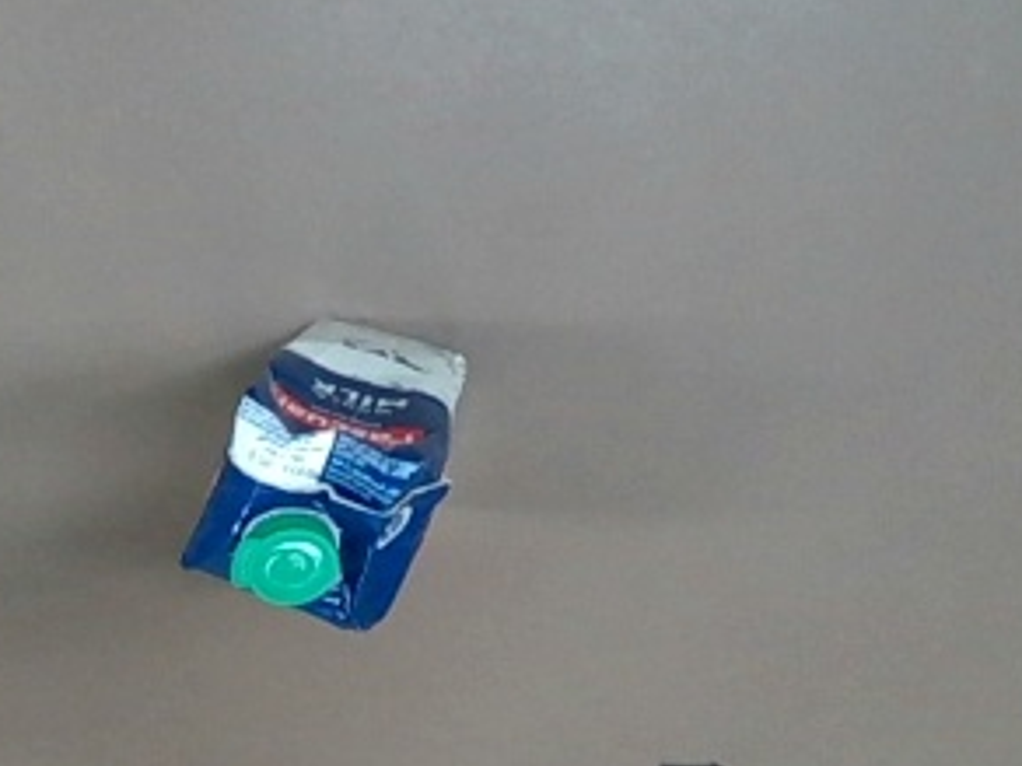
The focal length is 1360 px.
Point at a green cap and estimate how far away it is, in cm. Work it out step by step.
Pixel: (288, 547)
Endpoints: (236, 556), (337, 556)
Size in the image = 337 − 236 = 101 px
Actual size ≈ 3.2 cm
Distance = focal length × actual size / size in the image = 1360 × 3.2 / 101 = 43.1 cm
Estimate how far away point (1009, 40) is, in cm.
60.2
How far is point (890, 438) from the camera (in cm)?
62.8
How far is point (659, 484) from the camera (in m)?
0.633
